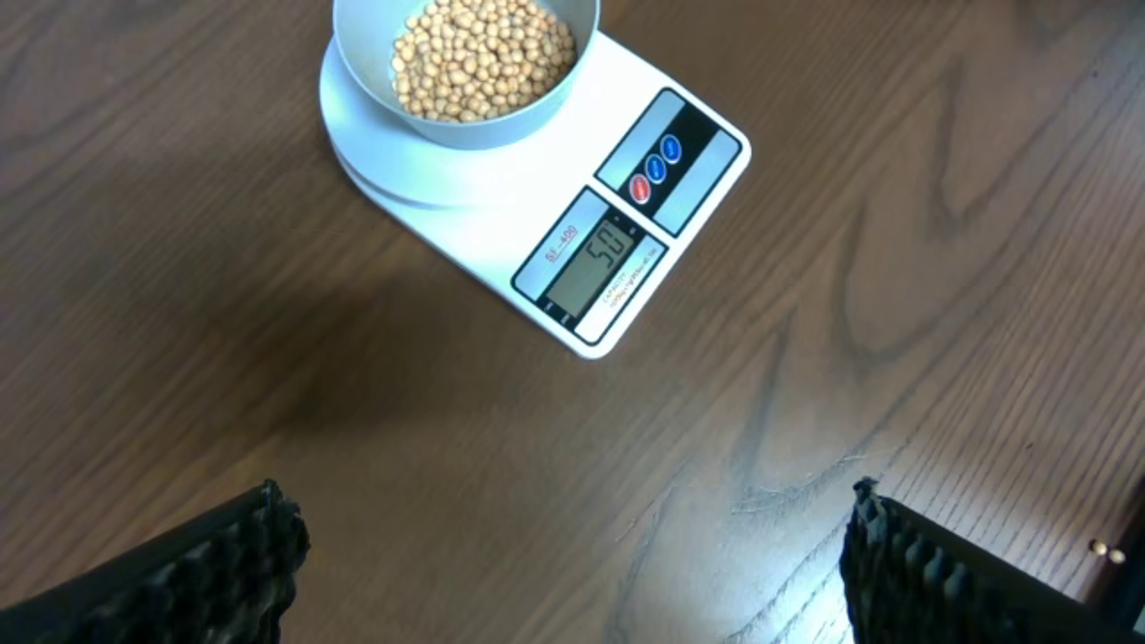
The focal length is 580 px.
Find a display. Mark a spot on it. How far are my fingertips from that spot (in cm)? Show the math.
Where the fingertips would meet: pixel (570, 528), depth ~ 9.5 cm
Display: pixel (605, 249), depth ~ 30.4 cm
Forward = object depth - fingertip depth = 30.4 - 9.5 = 20.9 cm
Right of the fingertips ~ 1.6 cm
Down from the fingertips ~ -7.2 cm
Straight-line distance = sqrt(forward**2 + right**2 + down**2) = sqrt(20.9**2 + 1.6**2 + (-7.2)**2) = 22.2 cm
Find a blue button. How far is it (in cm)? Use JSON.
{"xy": [653, 163], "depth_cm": 31.2}
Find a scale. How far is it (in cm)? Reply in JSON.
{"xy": [566, 213], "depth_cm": 30.3}
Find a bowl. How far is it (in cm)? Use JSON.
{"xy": [364, 45], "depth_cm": 27.1}
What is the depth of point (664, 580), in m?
0.29
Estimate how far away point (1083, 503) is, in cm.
29.6
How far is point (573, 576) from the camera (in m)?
0.29
